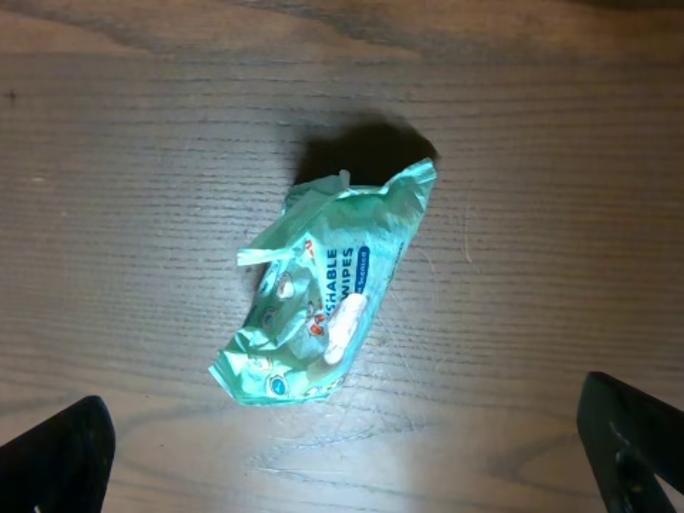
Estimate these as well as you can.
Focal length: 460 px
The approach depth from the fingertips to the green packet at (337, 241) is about 3 inches.
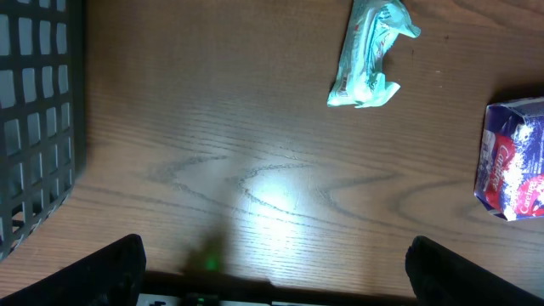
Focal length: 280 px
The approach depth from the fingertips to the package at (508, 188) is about 7 inches.
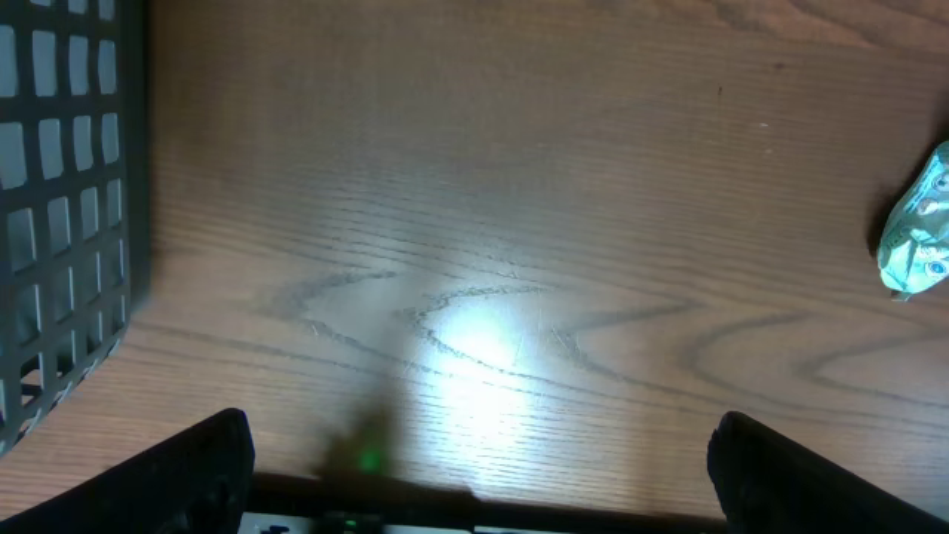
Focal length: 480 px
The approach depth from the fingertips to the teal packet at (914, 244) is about 8 inches.
